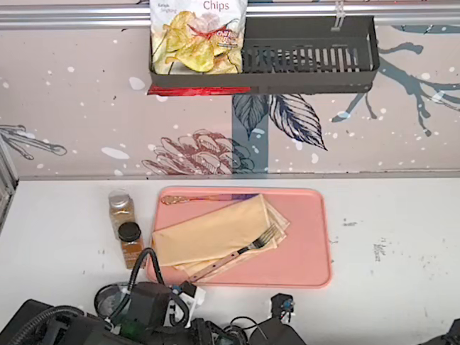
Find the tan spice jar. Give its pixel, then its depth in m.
(121, 206), 1.046 m
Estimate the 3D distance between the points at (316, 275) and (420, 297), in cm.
20.9
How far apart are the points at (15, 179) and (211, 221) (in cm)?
50.4
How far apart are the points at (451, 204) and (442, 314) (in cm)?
30.3
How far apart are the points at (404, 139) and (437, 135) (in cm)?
7.5
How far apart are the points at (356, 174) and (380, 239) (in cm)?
20.9
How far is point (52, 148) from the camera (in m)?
1.216
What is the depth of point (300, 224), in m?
1.122
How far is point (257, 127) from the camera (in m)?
1.178
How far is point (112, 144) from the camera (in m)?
1.198
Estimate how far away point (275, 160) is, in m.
1.244
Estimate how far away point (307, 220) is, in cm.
113.7
